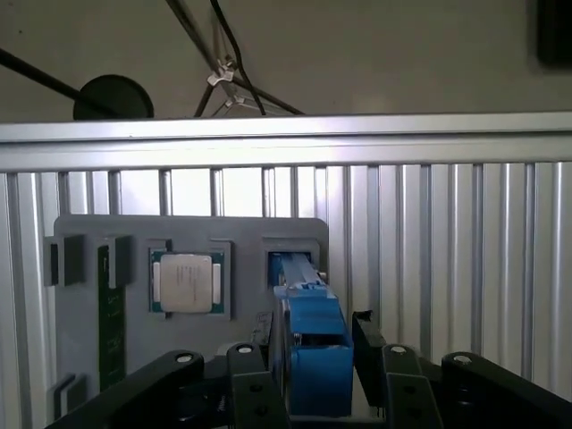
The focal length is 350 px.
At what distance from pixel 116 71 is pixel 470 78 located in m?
1.11

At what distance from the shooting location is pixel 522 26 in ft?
3.54

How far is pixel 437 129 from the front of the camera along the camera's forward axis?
26.4cm

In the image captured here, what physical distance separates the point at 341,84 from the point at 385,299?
0.94 meters

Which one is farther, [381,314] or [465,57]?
[465,57]

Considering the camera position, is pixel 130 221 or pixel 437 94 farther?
pixel 437 94

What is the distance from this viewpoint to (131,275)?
0.26 meters

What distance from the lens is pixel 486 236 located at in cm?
26.8

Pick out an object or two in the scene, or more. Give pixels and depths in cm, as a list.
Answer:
- green memory stick [109,313]: 24.6 cm

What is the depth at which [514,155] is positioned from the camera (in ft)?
0.87

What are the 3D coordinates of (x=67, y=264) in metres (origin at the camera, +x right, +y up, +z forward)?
(-0.155, -0.034, 0.244)

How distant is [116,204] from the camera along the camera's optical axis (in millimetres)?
270

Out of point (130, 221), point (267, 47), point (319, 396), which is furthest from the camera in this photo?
point (267, 47)

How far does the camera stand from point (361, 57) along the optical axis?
3.545 ft

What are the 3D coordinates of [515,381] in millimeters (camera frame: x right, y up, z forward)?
(56, -41, 86)

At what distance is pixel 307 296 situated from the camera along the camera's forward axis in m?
0.13

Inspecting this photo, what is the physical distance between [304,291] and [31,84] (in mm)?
1354

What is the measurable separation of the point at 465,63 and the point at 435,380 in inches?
48.40
